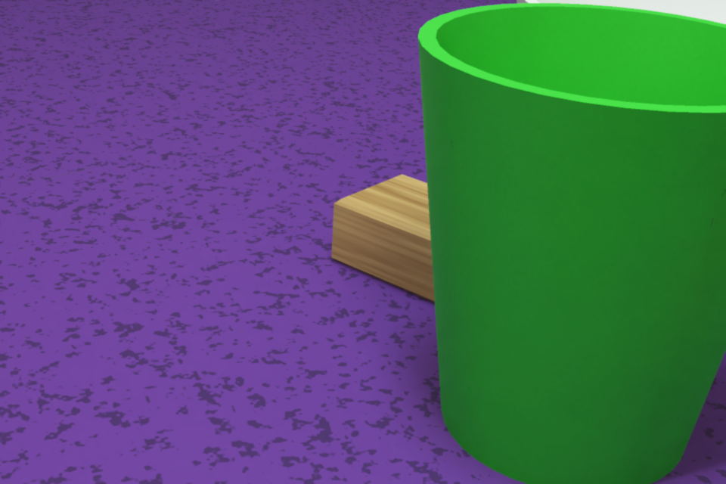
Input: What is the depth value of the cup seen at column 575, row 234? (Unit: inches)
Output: 6.4
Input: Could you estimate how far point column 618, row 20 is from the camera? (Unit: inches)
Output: 8.2
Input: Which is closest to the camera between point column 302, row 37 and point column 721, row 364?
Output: point column 721, row 364
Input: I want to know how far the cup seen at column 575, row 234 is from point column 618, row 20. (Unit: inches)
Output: 2.6
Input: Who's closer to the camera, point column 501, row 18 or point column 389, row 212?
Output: point column 501, row 18
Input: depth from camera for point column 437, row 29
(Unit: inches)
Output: 7.3
